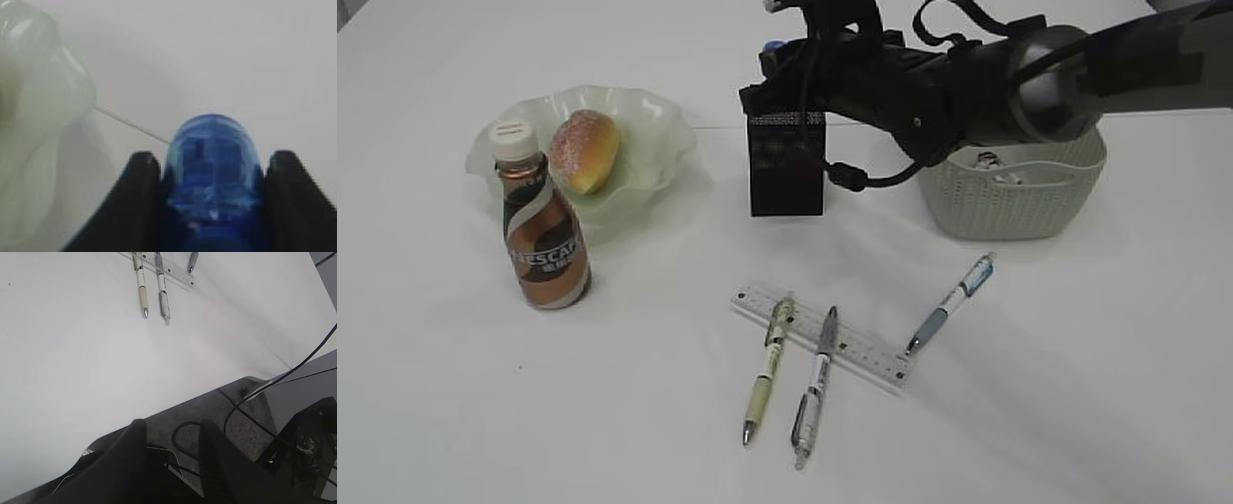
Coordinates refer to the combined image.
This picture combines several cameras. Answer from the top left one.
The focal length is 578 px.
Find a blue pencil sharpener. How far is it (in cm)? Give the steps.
Location: (211, 231)
Opposite edges: (163, 230), (265, 231)
Apparent span = sqrt((265 - 163)^2 + (231 - 230)^2) = 102 px
True span: about 1.7 cm
Depth = focal length * true span / apparent span = 578 * 1.7 / 102 = 9.6 cm
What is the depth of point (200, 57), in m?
0.401
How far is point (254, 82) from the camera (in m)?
0.385
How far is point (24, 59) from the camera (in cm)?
33.4
